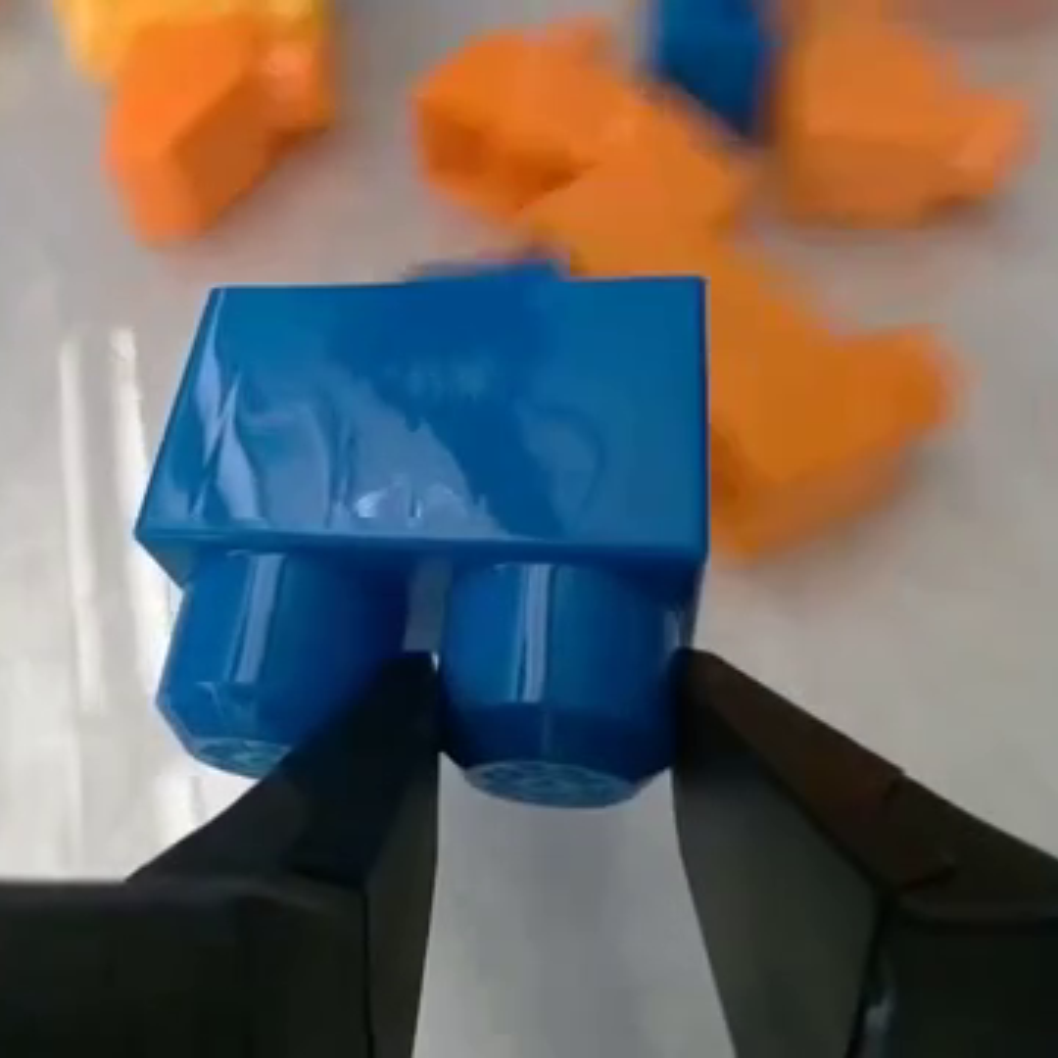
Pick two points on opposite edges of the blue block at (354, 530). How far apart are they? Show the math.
Actual size ~ 6.2 cm
Edge pixels: (139, 521), (706, 545)
Size in pixels = sqrt((706 - 139)**2 + (545 - 521)**2) = 568 px
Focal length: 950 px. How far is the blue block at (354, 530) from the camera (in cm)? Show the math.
Distance = focal length * actual size / size in pixels = 950 * 6.2 / 568 = 10.4 cm
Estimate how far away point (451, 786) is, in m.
0.186
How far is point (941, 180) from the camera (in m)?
0.239
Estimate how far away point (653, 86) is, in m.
0.251
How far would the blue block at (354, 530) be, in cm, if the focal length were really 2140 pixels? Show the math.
Distance = focal length * actual size / size in pixels = 2140 * 6.2 / 568 = 23.4 cm
